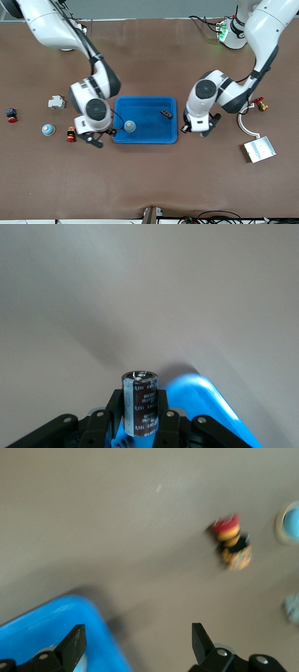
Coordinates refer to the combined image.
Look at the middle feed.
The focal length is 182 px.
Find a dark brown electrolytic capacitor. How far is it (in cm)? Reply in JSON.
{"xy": [140, 404], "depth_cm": 13.8}
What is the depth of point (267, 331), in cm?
26.3
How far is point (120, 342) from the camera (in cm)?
25.1
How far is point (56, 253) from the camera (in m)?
0.234
